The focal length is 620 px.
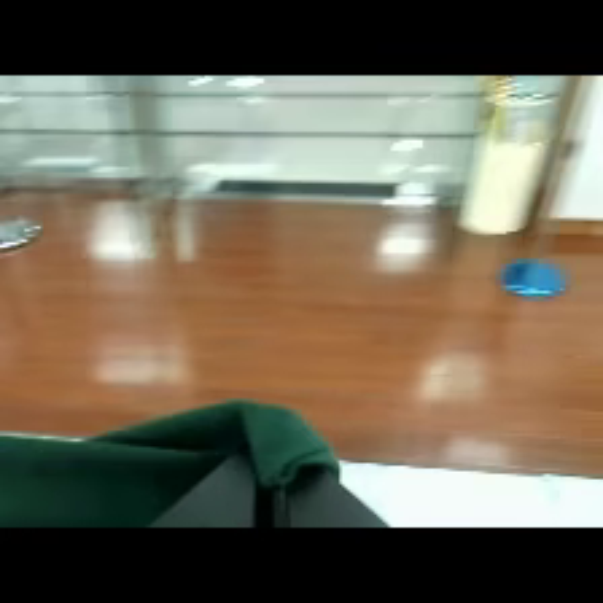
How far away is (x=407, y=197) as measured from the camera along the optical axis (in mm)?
1074
